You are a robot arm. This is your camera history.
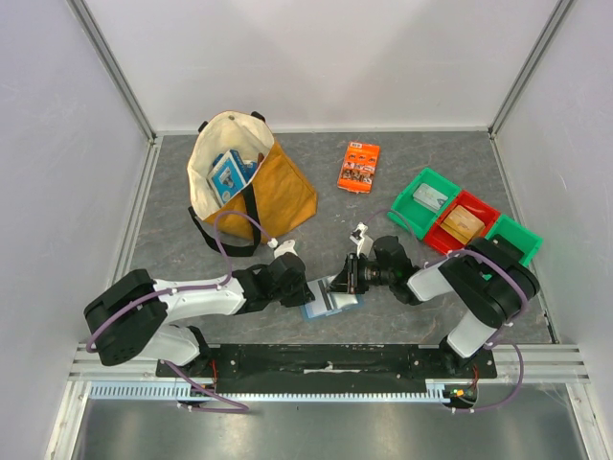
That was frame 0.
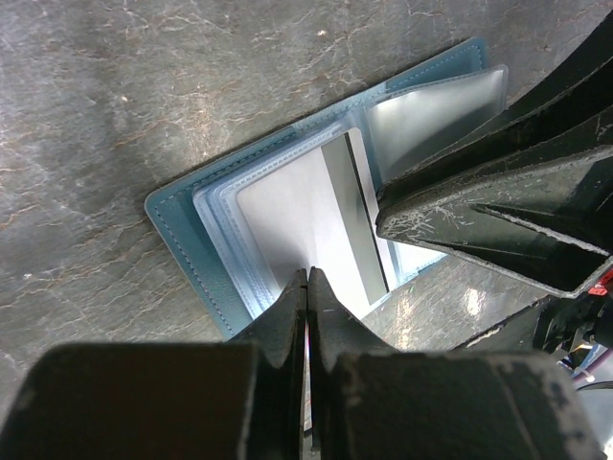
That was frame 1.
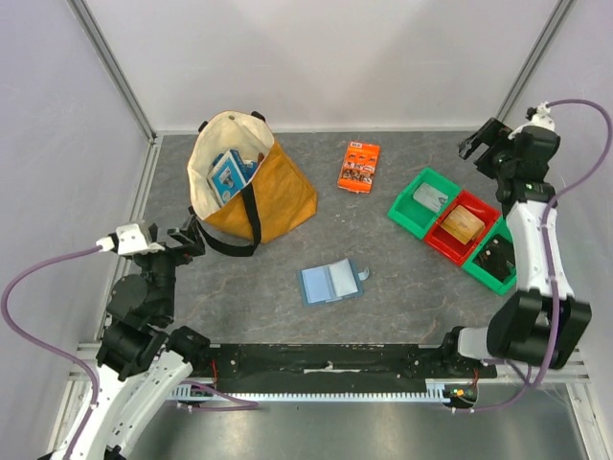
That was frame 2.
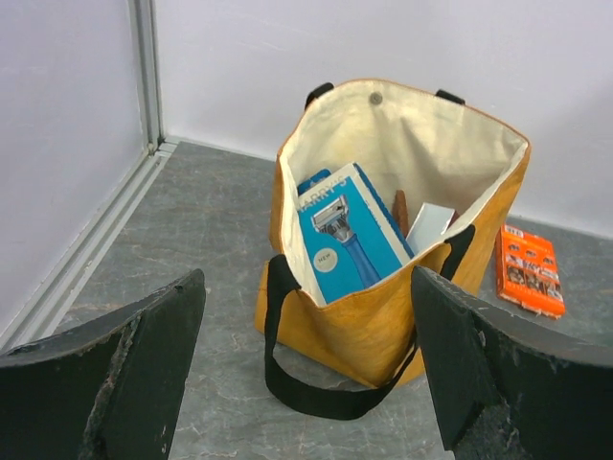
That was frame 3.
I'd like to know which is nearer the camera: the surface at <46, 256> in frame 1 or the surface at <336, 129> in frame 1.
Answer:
The surface at <46, 256> in frame 1.
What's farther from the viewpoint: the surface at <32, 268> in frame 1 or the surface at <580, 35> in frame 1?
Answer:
The surface at <580, 35> in frame 1.
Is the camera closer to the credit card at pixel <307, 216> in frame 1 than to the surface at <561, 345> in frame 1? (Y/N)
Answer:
Y.
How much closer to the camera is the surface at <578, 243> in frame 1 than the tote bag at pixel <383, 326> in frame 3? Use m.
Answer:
0.175 meters.
